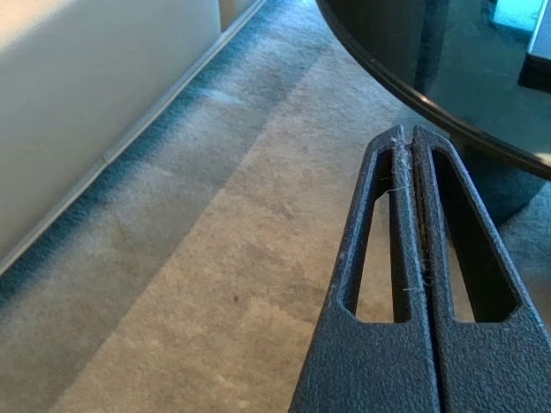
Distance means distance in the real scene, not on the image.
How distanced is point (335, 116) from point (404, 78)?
2.074 feet

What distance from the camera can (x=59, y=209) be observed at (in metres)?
0.923

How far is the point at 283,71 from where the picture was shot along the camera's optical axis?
4.394 feet

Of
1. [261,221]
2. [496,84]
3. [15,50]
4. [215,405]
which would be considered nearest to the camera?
[496,84]

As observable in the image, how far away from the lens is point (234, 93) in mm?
1298

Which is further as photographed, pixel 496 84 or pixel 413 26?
pixel 413 26

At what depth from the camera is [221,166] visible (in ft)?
3.799

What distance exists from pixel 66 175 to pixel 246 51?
63.1cm

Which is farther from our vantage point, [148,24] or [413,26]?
[148,24]

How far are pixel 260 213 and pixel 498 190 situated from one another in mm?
445

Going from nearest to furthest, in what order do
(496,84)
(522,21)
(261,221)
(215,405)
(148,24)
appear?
1. (496,84)
2. (522,21)
3. (215,405)
4. (148,24)
5. (261,221)

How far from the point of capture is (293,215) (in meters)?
1.061

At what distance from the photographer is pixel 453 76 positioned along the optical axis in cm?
59.1

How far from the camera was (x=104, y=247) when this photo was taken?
105.1 centimetres

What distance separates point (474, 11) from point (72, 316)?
748mm

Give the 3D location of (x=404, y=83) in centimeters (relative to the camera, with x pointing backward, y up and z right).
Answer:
(-58.8, 12.8, 13.5)

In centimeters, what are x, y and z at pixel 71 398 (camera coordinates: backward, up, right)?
(-88.4, -27.2, -28.3)

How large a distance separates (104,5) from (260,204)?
426 millimetres

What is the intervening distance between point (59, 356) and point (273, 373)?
321 mm

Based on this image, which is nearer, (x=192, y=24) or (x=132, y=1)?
(x=132, y=1)

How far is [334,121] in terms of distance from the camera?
3.987 feet

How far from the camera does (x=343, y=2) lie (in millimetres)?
692

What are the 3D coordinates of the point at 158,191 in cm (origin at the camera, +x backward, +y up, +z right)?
(-112.8, 2.8, -21.3)
